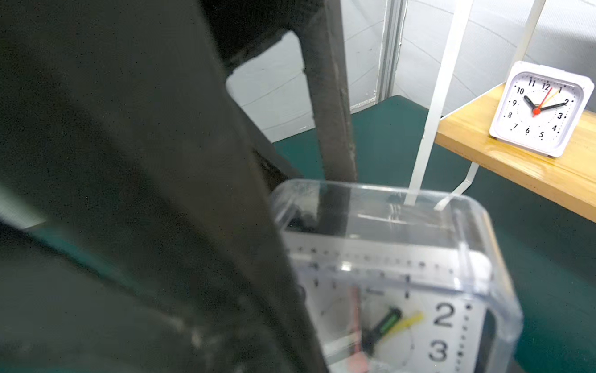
The white square alarm clock located at (539, 109) is at a depth of 20.5 centimetres.
The surface at (399, 55) is at a depth of 67.1 centimetres.
The surface at (532, 308) is at a depth of 30.4 centimetres.
The surface at (408, 60) is at a depth of 65.7 centimetres.
